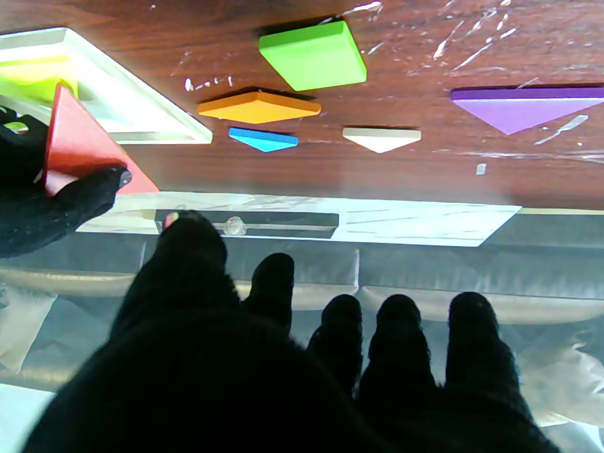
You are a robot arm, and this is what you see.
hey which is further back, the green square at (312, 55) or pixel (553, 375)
Pixel (553, 375).
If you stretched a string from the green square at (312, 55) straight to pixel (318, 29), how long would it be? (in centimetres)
1.5 centimetres.
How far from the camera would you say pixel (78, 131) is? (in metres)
0.253 metres.
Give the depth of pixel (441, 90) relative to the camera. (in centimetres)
22.8 centimetres.
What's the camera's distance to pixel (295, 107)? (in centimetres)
25.3 centimetres.
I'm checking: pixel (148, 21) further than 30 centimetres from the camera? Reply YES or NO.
NO.
